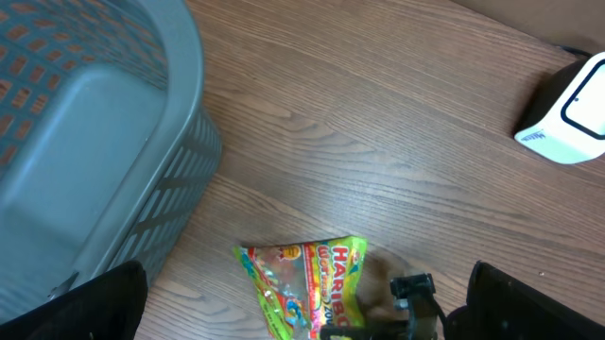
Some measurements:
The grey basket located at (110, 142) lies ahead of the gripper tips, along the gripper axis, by 33.4 centimetres.
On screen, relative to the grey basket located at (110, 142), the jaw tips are lower.
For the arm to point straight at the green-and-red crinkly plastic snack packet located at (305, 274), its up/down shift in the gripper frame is 21.6 centimetres down.
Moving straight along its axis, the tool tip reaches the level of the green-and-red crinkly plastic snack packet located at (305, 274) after 22.1 centimetres.
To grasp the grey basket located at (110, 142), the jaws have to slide left.
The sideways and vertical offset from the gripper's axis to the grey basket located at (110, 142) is 27.7 centimetres left and 8.0 centimetres down.
